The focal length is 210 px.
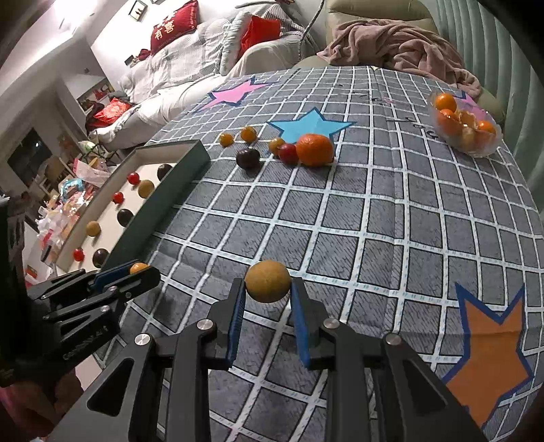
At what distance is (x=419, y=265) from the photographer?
12.9 centimetres

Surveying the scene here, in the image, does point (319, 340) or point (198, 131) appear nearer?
point (319, 340)

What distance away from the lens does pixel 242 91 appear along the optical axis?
0.469m

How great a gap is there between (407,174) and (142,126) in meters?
1.962

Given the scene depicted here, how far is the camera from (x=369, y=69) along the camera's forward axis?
0.400m

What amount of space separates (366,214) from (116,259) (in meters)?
0.255

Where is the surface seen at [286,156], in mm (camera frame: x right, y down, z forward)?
(16, -71, 222)

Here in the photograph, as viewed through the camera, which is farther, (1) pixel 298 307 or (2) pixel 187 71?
(2) pixel 187 71

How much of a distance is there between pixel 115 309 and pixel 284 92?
1.502 ft

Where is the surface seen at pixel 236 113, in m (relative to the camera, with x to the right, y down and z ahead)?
(-0.069, -0.212, 0.370)

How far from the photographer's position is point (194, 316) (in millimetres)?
151

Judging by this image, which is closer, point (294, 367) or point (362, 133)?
point (294, 367)

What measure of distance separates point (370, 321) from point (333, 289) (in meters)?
0.036

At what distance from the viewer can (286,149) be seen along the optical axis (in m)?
0.221

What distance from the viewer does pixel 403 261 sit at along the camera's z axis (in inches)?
5.34

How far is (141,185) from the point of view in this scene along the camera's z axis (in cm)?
25.2

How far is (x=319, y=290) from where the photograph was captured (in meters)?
0.142

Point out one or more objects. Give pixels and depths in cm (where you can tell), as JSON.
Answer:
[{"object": "brownish-yellow round fruit", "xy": [268, 281], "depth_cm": 11.0}, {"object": "orange star", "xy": [493, 367]}, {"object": "pink blanket", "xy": [394, 46]}]
